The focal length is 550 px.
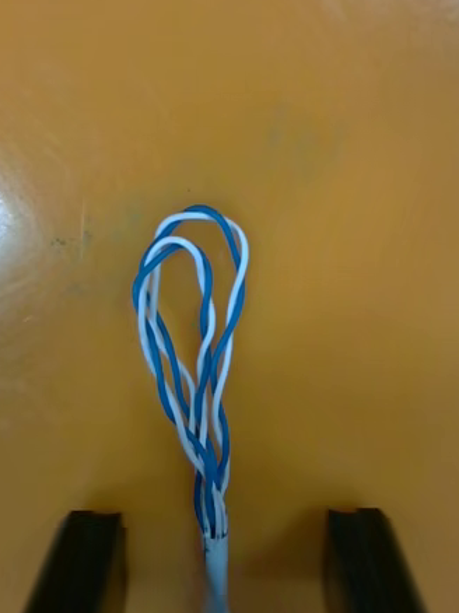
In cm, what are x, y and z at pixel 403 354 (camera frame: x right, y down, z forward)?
(3.0, 0.8, 9.5)

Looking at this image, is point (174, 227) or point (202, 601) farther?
point (202, 601)

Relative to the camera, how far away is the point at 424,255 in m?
0.090

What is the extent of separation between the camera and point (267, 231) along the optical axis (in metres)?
0.090

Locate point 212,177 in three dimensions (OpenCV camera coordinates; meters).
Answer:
(-0.003, -0.021, 0.087)

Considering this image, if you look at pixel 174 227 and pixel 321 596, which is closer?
pixel 174 227

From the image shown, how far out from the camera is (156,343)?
9.2cm

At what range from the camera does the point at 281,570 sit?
10.8 centimetres

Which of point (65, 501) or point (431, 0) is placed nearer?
point (431, 0)

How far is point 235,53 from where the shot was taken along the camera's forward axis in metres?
0.082

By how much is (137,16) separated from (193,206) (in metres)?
0.030

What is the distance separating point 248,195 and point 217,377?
0.032 m

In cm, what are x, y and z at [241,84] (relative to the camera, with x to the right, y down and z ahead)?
(0.2, -3.4, 8.3)

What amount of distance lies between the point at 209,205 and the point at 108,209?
0.016 meters

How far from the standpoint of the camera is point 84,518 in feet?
0.335

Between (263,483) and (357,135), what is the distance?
0.063m

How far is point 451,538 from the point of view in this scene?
0.106 m

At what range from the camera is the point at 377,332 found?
0.094 metres

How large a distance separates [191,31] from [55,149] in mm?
28

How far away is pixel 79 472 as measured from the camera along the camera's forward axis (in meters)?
0.103
